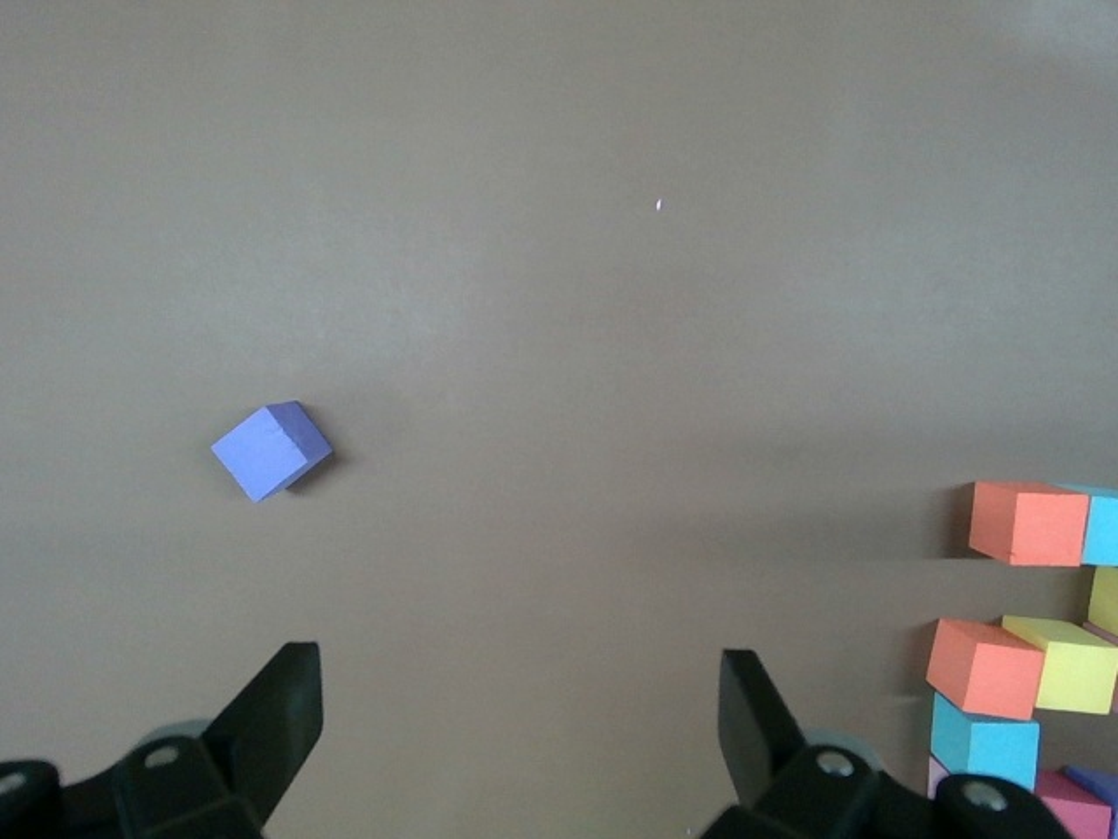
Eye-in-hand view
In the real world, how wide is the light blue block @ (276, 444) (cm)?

7.7

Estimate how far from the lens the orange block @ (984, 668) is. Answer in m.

0.568

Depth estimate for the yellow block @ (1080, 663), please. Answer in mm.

569

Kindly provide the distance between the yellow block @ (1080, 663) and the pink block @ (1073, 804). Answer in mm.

134

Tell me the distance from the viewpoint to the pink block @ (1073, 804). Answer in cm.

59.2

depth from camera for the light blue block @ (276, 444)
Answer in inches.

22.0

